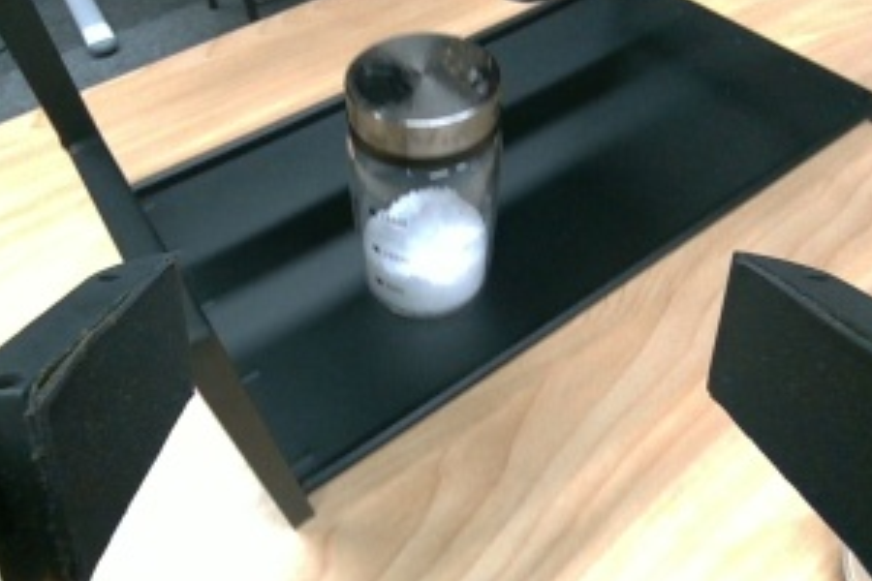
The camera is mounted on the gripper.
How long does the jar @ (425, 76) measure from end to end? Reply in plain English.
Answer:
Tip to tip, the jar @ (425, 76) measures about 115 mm.
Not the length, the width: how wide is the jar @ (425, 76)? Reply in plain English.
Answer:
For the jar @ (425, 76), the width is 57 mm.
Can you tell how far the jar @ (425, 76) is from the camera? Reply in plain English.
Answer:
The jar @ (425, 76) is at a depth of 227 mm.
